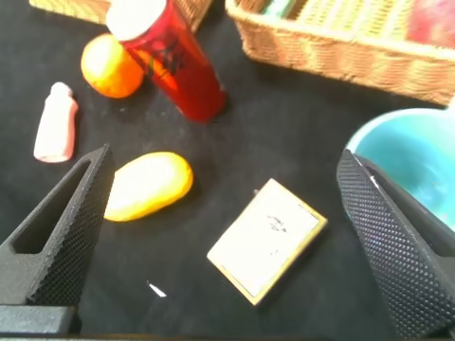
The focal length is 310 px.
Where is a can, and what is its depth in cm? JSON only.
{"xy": [149, 26], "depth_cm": 22.9}
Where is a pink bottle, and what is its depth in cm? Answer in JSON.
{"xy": [54, 146], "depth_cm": 40.7}
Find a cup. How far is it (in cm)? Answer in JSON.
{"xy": [435, 152], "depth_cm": 20.7}
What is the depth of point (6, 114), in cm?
51.7
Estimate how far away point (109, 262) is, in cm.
35.6
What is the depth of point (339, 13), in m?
0.326
